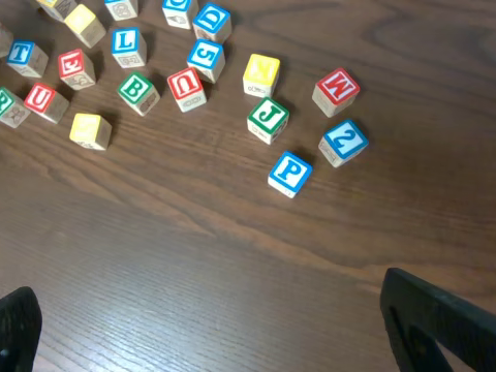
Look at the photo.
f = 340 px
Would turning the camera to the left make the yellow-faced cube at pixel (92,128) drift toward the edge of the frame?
no
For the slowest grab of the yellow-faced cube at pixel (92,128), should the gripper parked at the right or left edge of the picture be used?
right
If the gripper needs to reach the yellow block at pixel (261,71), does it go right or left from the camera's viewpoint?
right
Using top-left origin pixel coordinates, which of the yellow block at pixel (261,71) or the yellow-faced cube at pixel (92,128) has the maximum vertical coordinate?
the yellow-faced cube
